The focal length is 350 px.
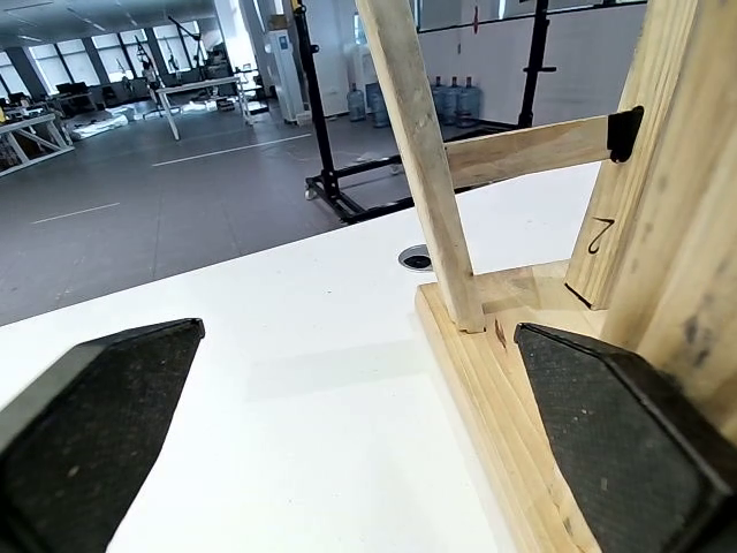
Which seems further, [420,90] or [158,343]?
[420,90]

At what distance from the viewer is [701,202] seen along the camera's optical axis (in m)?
0.070

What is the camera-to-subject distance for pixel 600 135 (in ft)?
0.678

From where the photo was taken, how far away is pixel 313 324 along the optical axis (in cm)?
30.2

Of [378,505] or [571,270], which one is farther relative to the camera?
[571,270]

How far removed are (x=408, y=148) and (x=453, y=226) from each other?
5.3 centimetres

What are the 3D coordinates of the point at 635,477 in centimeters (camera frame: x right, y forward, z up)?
(4.4, 5.8, -2.9)

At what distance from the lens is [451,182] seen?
8.14 inches

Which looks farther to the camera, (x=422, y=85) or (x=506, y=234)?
(x=506, y=234)

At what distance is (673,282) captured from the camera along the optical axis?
74 mm

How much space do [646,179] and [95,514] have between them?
0.273 meters

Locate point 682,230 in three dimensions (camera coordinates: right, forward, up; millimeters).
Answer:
(68, 75, 15)

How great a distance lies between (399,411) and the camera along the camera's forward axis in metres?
0.222

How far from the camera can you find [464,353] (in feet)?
0.763

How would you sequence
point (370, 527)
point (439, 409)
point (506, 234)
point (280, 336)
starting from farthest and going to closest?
point (506, 234)
point (280, 336)
point (439, 409)
point (370, 527)

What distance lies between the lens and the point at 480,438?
0.633 ft

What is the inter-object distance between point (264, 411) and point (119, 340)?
175 millimetres

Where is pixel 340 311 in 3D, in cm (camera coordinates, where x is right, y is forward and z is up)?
(-2.5, 31.2, -0.9)

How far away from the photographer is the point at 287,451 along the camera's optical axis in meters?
0.210

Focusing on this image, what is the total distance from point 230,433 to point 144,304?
0.206m

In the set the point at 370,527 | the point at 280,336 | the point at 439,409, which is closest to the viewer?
the point at 370,527

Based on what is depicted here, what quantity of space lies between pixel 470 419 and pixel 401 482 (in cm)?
5.2

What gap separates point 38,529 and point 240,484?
0.489ft
